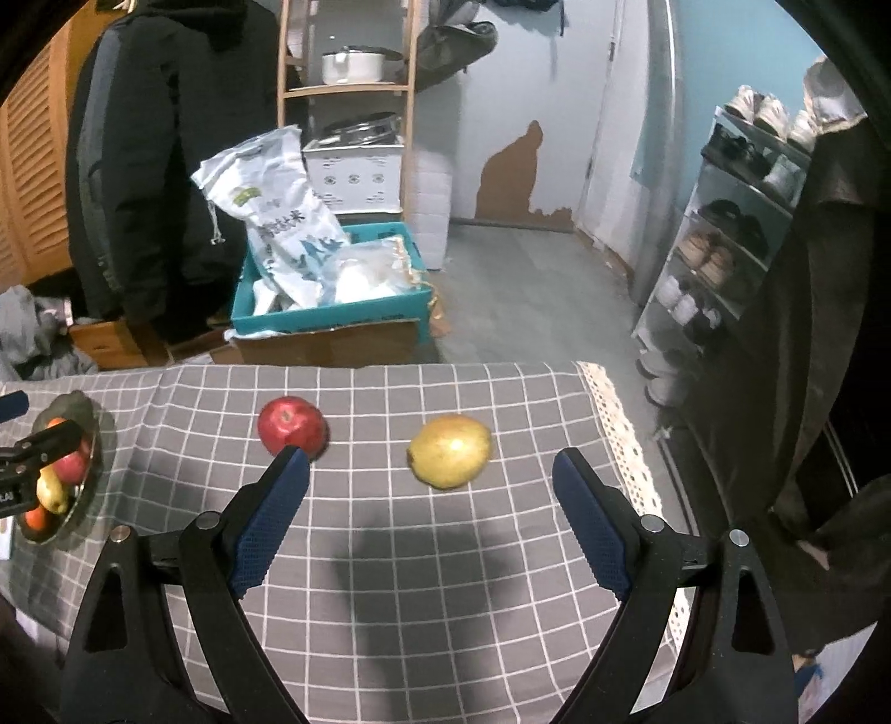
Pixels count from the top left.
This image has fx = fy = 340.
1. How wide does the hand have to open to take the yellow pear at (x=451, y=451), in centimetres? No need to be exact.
7 centimetres
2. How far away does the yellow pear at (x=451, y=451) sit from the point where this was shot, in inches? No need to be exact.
12 inches
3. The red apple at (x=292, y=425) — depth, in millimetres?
306 millimetres
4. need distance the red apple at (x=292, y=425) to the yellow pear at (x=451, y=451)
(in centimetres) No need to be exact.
15 centimetres
